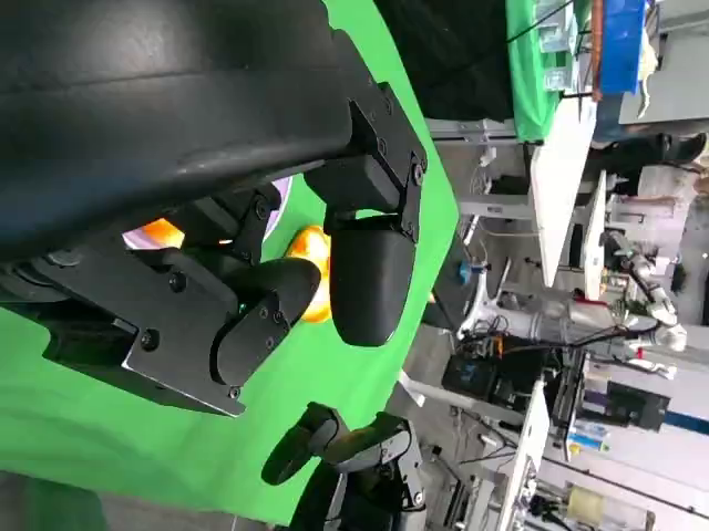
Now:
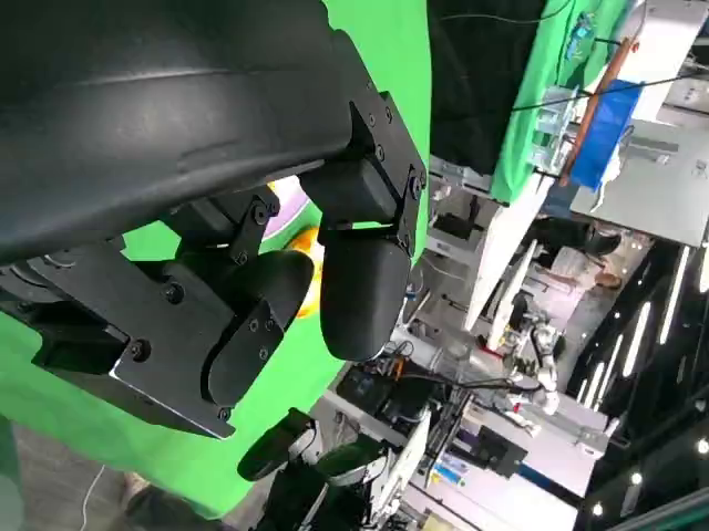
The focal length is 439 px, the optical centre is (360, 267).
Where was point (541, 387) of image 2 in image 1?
[660, 324]
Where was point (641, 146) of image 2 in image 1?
[682, 25]
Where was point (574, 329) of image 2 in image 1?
[691, 252]
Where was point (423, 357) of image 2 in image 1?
[521, 328]
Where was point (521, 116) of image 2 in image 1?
[519, 45]
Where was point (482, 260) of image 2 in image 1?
[536, 209]
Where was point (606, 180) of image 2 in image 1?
[645, 77]
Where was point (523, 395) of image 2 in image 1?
[642, 338]
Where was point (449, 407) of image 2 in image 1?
[567, 372]
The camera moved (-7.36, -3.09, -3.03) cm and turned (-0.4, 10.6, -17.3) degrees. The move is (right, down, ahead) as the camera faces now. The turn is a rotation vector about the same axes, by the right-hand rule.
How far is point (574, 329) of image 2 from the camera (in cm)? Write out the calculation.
Match in image 1: (691, 252)
Lens distortion: small
With the camera's turn undone = (691, 252) rotated by (0.4, -10.6, 17.3) degrees = (570, 328)
Disparity in x = 570 - 574 = -4 px, too small to triangulate
Estimated depth ~ 499.0 cm
